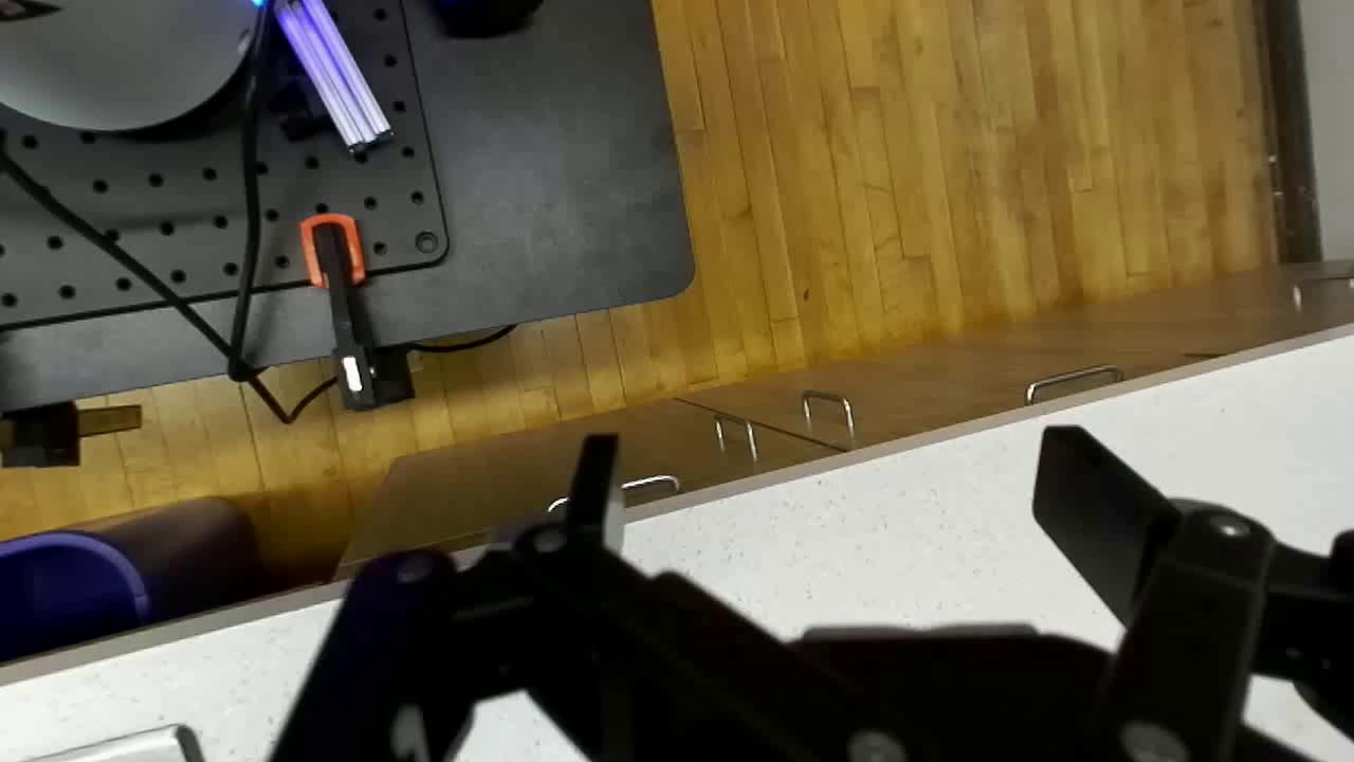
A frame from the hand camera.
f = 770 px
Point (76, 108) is 20 mm above the counter.
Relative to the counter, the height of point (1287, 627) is 387 mm.
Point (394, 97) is 0 mm above the counter.
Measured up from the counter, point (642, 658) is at 385 mm.
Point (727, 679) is 396 mm above the counter.
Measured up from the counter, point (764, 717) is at 403 mm.
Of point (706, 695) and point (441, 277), point (441, 277) is lower.
